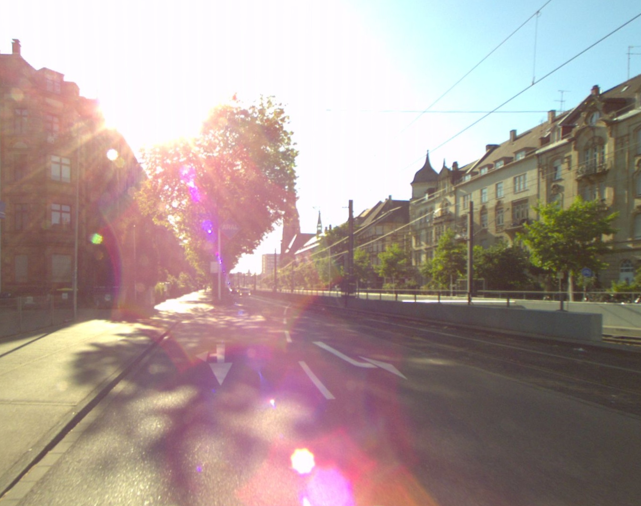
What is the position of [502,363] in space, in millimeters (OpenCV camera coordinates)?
(3533, 2291, 9524)

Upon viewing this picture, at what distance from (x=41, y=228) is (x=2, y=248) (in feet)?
10.1

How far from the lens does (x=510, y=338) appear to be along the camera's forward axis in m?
13.0

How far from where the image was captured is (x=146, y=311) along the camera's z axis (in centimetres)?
2518

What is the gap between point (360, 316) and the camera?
21.6 m

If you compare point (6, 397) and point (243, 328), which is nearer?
point (6, 397)

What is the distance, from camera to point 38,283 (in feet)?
90.1

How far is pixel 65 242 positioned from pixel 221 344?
22.8 meters

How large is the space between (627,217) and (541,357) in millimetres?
39762

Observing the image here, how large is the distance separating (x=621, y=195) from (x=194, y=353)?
4519 centimetres

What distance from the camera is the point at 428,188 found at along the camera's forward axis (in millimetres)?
78123

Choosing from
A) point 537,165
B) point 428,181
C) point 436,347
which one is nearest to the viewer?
point 436,347

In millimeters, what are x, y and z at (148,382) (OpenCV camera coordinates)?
(-3113, 2325, 7124)

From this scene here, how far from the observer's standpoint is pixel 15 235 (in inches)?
1074

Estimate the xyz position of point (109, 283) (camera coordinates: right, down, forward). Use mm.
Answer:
(-15040, 2073, 28151)

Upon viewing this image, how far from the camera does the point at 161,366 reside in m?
8.58

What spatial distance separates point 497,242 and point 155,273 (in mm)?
45447

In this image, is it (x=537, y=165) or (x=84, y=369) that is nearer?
(x=84, y=369)

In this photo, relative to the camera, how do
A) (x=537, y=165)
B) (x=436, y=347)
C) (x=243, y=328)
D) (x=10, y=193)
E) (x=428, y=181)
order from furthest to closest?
(x=428, y=181) → (x=537, y=165) → (x=10, y=193) → (x=243, y=328) → (x=436, y=347)

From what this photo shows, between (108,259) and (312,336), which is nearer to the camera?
(312,336)

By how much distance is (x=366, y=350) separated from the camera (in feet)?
35.9

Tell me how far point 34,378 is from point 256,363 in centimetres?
435

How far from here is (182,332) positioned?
15.3m
